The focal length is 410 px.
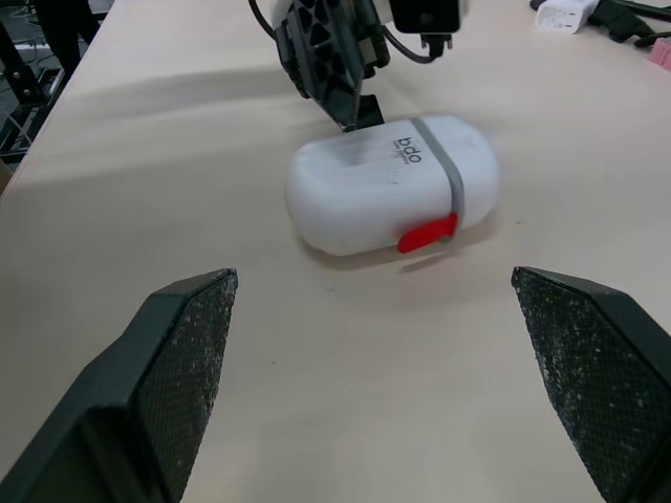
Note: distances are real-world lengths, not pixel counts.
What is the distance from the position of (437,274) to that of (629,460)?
0.15m

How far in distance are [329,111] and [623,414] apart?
0.19 meters

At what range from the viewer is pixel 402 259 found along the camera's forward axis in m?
0.22

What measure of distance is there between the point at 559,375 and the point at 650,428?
0.02 metres

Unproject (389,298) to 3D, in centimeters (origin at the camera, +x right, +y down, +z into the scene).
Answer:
(2.5, 2.1, 19.7)

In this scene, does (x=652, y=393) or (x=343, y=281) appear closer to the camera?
(x=652, y=393)

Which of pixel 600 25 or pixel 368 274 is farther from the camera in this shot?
pixel 600 25

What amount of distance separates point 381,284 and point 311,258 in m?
0.04

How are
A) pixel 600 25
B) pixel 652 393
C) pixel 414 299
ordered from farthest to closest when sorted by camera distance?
pixel 600 25, pixel 414 299, pixel 652 393

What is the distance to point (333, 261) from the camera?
0.21 m

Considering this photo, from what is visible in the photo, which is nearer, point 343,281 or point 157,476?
point 157,476

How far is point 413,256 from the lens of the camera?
217 millimetres

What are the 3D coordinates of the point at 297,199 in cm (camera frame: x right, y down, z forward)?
(-1.9, -2.6, 19.8)

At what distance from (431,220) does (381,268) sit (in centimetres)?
3.5

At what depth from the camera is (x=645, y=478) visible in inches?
2.41

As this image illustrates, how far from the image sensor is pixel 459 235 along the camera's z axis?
22.7 cm

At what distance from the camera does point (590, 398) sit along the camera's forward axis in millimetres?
73

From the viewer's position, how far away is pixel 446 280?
204 millimetres

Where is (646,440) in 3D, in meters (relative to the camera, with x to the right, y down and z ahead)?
(0.046, 0.028, 0.060)

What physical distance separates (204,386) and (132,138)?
274 mm

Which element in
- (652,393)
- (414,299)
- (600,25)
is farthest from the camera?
(600,25)

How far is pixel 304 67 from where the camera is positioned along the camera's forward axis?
0.21 m

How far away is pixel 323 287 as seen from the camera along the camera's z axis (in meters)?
0.20
